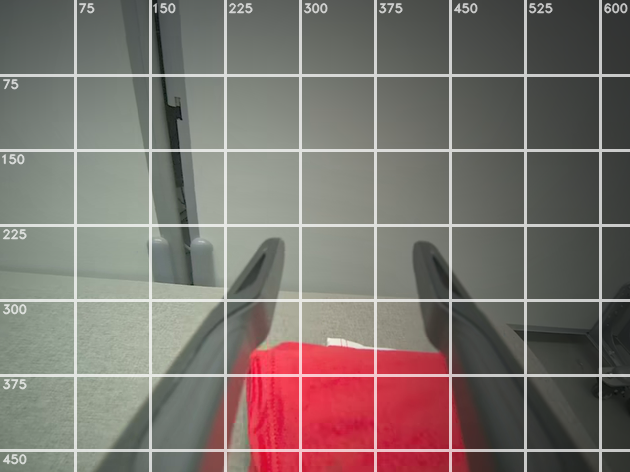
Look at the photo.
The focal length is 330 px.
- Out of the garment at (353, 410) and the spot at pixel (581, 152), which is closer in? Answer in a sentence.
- The garment at (353, 410) is nearer the lens.
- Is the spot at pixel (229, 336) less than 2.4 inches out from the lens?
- No.
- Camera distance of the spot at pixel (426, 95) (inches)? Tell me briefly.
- About 20.0 inches from the camera.
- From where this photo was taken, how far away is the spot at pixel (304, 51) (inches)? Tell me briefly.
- About 19.3 inches.
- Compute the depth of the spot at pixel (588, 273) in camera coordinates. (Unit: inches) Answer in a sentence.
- Its depth is about 26.0 inches.
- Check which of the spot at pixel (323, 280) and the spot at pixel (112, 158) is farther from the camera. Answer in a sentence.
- It's the spot at pixel (323, 280).
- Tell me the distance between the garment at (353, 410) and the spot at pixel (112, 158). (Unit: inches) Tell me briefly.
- Straight line: 22.5 inches.
